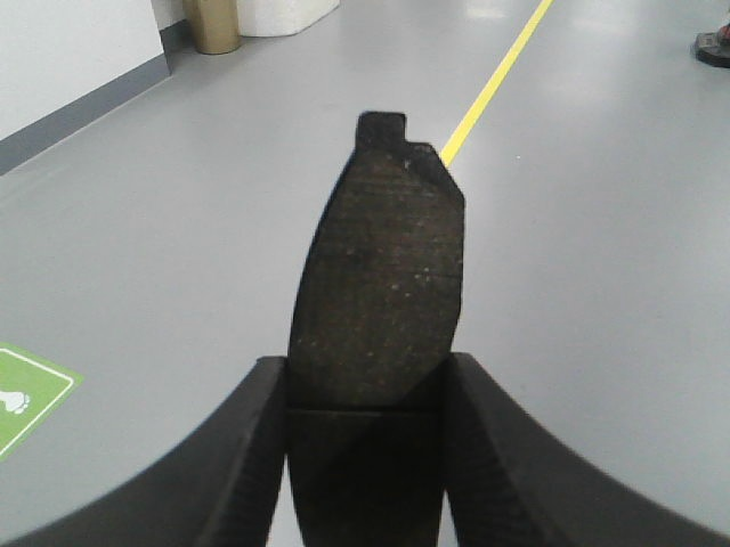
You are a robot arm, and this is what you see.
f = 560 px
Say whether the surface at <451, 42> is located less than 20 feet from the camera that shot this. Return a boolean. true
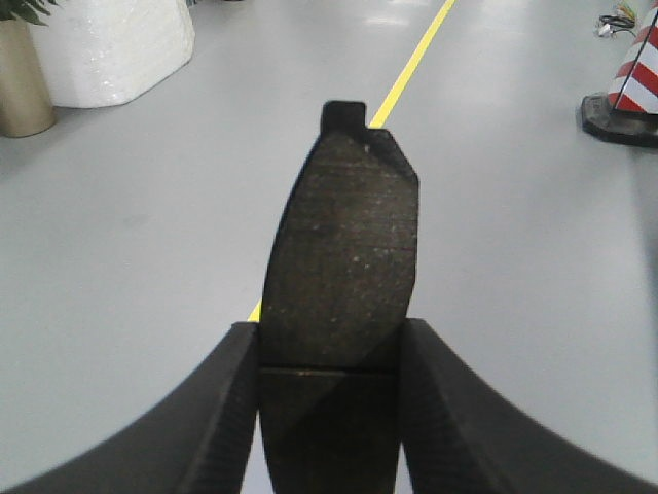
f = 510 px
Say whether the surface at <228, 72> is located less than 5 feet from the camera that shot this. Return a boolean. false
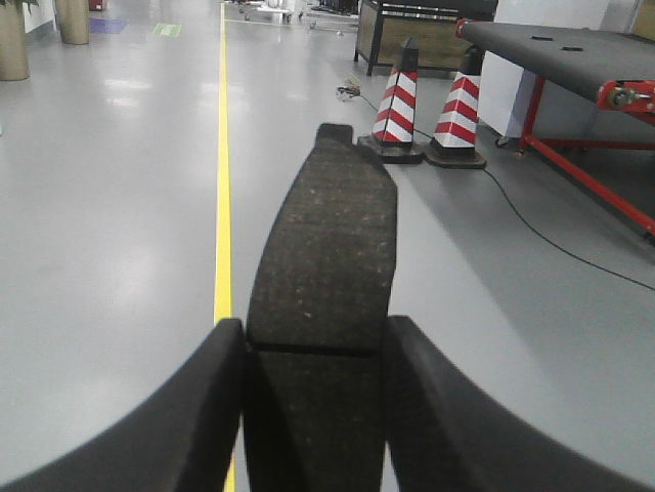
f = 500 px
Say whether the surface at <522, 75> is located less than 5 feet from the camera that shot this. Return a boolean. false
